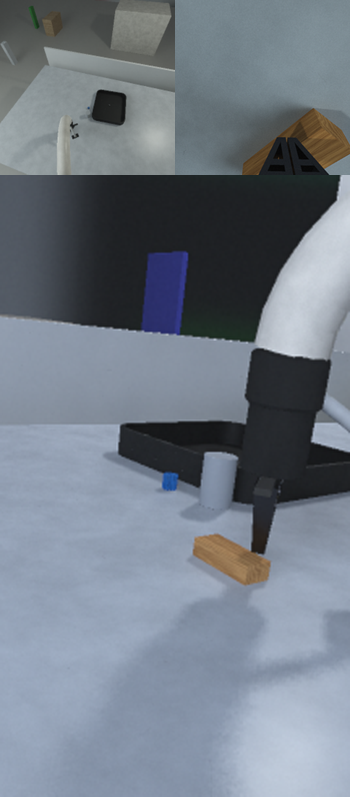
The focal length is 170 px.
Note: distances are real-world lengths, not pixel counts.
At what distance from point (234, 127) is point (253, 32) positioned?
0.216 ft

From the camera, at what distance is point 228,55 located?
9.0cm

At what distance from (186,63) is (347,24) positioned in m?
0.085

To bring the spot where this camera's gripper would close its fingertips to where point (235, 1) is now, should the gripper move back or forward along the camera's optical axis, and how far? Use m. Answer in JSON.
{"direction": "back", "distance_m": 0.021}

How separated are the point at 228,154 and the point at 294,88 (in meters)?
0.075

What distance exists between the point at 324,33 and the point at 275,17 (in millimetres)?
25

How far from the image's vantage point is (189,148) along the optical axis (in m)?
0.127

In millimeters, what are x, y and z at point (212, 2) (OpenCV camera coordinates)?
(-23, -39, 77)

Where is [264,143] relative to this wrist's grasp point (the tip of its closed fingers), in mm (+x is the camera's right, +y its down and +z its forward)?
(-12, 8, 25)

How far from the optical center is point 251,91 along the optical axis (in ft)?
0.332

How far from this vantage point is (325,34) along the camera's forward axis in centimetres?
8.5

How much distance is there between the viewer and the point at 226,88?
0.100 metres

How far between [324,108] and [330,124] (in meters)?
0.011

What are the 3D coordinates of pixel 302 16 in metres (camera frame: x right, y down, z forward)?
(0.019, -0.034, 0.080)

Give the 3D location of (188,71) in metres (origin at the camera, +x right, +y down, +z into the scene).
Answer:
(-0.042, -0.009, 0.094)

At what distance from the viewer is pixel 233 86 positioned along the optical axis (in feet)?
0.326

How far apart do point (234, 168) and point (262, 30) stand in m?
0.113

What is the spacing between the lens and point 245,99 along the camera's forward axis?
104mm

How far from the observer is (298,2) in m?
0.077

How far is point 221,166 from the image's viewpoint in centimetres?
13.8

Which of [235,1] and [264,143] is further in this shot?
[264,143]

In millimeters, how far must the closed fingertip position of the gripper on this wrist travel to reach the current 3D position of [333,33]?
65
